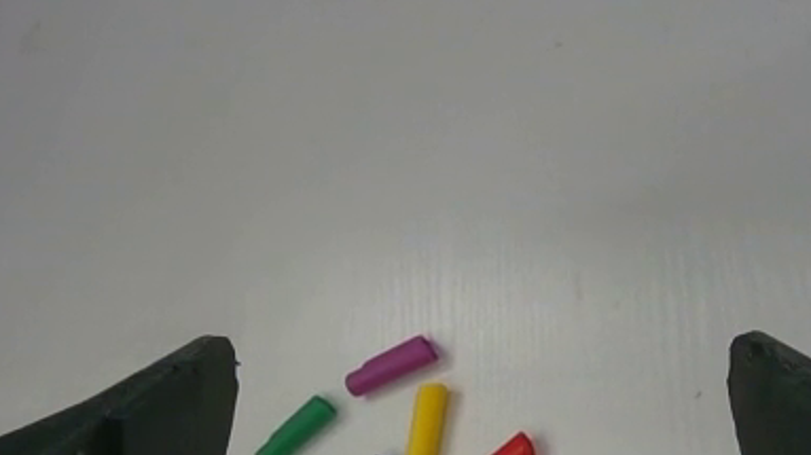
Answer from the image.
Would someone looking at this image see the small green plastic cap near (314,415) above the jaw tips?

no

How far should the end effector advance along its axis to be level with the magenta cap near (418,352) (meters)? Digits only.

0.103

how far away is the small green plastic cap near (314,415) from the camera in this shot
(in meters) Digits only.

0.356

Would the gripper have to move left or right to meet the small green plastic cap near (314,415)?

left

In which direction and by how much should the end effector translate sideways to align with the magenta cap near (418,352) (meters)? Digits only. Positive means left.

0.026

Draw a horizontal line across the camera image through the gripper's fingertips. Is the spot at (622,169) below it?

no

